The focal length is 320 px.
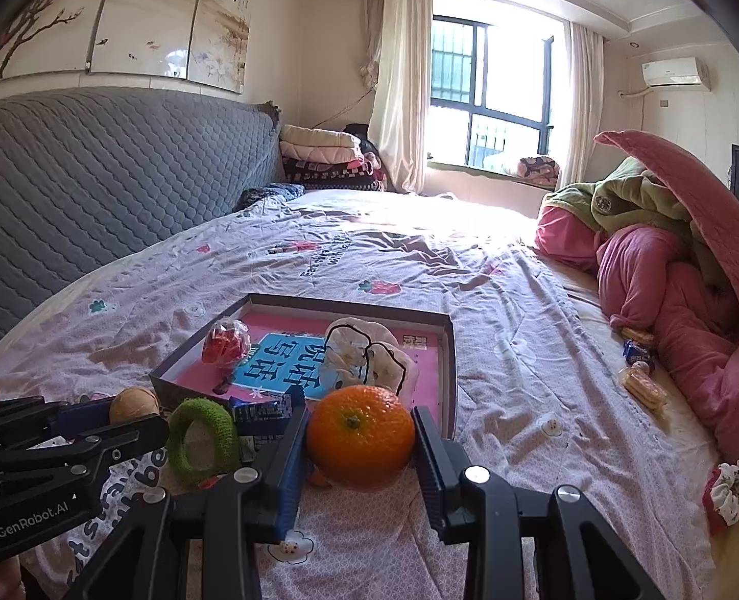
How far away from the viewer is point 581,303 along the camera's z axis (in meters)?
0.60

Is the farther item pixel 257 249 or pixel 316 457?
pixel 257 249

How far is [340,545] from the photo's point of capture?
0.546 ft

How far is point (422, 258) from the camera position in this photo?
723mm

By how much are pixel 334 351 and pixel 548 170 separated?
3100mm

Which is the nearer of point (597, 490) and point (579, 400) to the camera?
point (597, 490)

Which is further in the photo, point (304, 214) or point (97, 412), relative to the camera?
point (304, 214)

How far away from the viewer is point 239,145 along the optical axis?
133.3 centimetres

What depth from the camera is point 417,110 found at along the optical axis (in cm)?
233.8

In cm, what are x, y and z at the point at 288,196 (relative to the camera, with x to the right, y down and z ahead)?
(-39.1, -51.5, 145.7)

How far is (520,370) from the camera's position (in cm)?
34.3

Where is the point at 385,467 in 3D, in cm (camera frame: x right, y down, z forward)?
(0.5, 5.2, 8.7)

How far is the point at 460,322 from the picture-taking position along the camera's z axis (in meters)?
0.47

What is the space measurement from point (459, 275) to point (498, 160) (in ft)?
10.14

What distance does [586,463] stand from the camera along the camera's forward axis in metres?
0.23

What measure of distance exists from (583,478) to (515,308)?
0.35 meters

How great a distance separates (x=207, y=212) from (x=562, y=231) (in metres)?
1.29

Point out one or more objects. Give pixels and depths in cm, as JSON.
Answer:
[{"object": "orange", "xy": [360, 434], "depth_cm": 9.1}]
